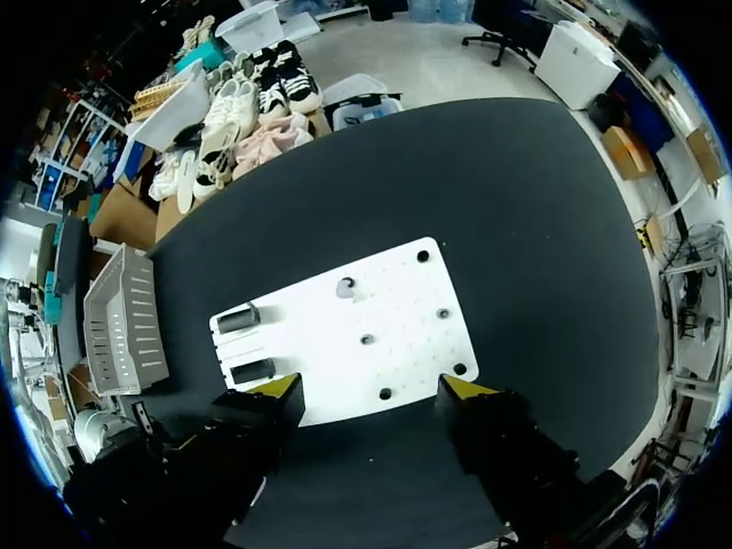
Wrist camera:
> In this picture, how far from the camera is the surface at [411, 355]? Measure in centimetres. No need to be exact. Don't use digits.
Twenty-three centimetres.
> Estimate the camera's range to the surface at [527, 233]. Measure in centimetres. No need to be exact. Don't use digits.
Twenty-four centimetres.
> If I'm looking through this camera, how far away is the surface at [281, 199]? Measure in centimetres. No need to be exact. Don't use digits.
Twenty-eight centimetres.
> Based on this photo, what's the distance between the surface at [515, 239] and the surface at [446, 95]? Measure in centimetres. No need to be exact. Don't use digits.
One hundred forty-three centimetres.
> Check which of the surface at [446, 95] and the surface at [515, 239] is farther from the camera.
The surface at [446, 95].
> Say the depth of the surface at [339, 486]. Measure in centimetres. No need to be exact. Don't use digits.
Twenty-four centimetres.
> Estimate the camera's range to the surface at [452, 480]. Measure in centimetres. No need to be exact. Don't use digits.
Twenty-two centimetres.
